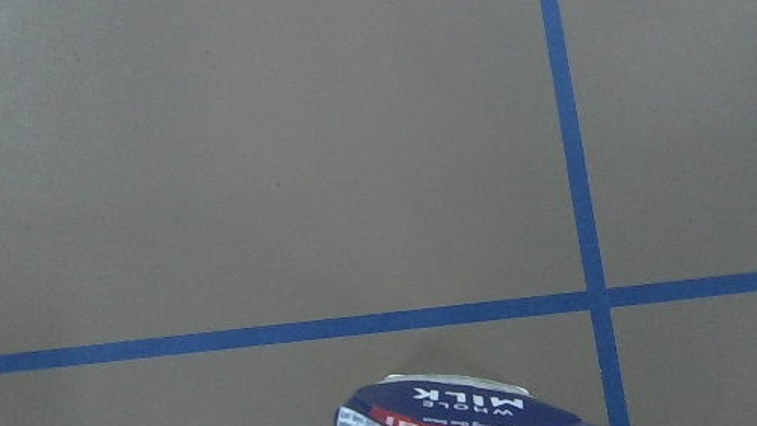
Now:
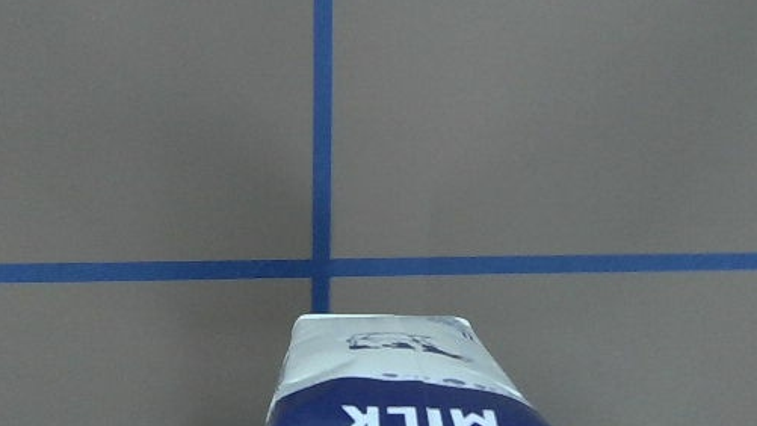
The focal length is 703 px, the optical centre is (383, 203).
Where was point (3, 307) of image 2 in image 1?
[292, 367]
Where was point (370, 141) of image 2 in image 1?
[627, 168]
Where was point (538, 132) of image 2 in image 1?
out of view
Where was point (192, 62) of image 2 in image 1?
[445, 117]
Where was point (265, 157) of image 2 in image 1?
[524, 196]
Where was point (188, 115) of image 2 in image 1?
[446, 165]
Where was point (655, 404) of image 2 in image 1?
out of view
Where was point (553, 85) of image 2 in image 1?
out of view
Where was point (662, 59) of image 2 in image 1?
out of view
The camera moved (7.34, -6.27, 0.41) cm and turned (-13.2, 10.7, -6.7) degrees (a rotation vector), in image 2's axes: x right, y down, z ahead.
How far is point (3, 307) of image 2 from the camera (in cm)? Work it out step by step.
Match in image 1: (292, 367)
Lens distortion: small
Corrected for the turn = (292, 367) rotated by (13.2, -10.7, 6.7) degrees = (148, 186)
Parallax in x = 148 - 3 = 145 px
Pixels from centre = 148 - 383 = -235 px
Depth = (focal length · move right - pixels from centre · move ahead) / parallax = (703 · 7.34 - (-235) · 0.41) / 145 = (5160.02 - (-96.35)) / 145 = 5256.37 / 145 = 36.3 cm
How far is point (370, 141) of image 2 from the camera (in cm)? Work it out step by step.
Match in image 1: (627, 168)
Lens distortion: small
Corrected for the turn = (627, 168) rotated by (13.2, -10.7, 6.7) degrees = (505, 28)
Parallax in x = 505 - 370 = 135 px
Pixels from centre = 505 - 383 = 122 px
Depth = (focal length · move right - pixels from centre · move ahead) / parallax = (703 · 7.34 - 122 · 0.41) / 135 = (5160.02 - 50.02) / 135 = 5110 / 135 = 37.9 cm
